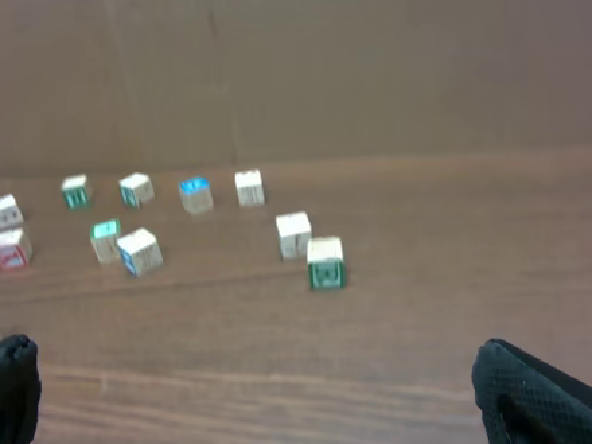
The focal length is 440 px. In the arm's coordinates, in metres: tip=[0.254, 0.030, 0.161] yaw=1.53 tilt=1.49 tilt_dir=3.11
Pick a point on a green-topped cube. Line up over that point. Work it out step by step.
Green-topped cube: pixel (326, 261)
Going straight down, the gripper lands: below the image
Offset right in the image ≈ 0.030 m
Offset up in the image ≈ 0.229 m
Image right, in the arm's axes = (cos(yaw), sin(yaw)) = (cos(1.53), sin(1.53)) = (0.041, 0.999)
Image up, in the arm's axes = (-sin(yaw), cos(yaw)) = (-0.999, 0.041)
Move = offset right × image right + offset up × image up = 0.030 × (0.041, 0.999) + 0.229 × (-0.999, 0.041) = (-0.228, 0.039) m
New position = tip + move = (0.254, 0.030) + (-0.228, 0.039) = (0.026, 0.069) m
Length of the move = √((-0.228)² + 0.039²) = 0.231 m
Lined up before moving (within 0.02 m)? 0.231 ≥ 0.02, so no
